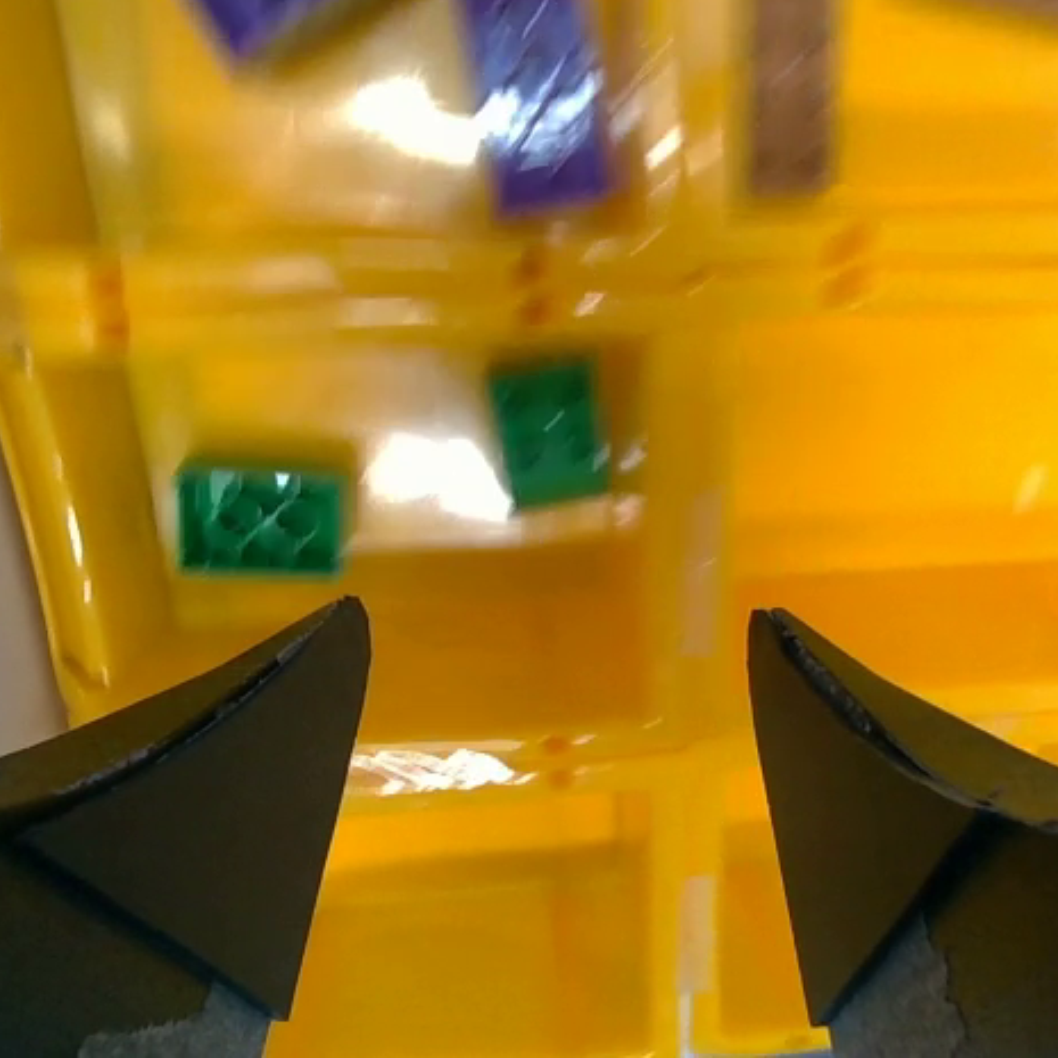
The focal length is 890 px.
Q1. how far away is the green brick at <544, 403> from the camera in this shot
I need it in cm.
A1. 25.9

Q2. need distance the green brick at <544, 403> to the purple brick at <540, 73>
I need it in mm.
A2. 87

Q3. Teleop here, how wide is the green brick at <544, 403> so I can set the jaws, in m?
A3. 0.030

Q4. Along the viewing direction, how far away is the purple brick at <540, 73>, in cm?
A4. 22.6

